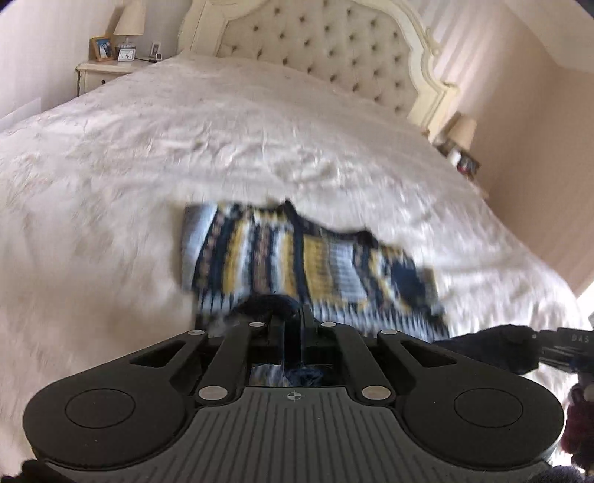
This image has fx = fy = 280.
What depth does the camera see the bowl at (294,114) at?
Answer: not in the image
is there a nightstand here
Answer: yep
Looking at this photo, what's the depth of the small knitted sweater at (304,268)?
Answer: 375 mm
Where in the image do you see the tufted cream headboard, and how far from the camera (in millimeters)?
Answer: (327,48), 1315 mm
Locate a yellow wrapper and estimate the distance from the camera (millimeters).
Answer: not visible
